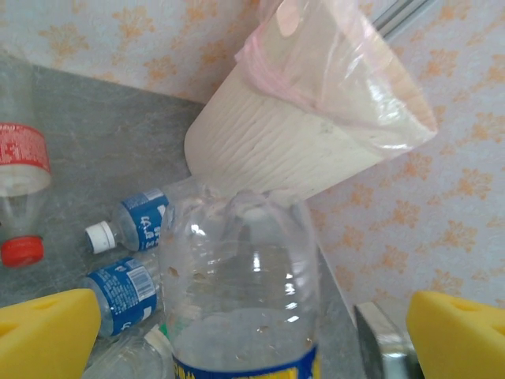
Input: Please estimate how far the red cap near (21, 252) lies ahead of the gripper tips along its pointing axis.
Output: 13.9 cm
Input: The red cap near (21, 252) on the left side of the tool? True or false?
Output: true
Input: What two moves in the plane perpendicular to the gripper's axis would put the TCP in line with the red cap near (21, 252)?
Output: left: 19.6 cm; down: 8.9 cm
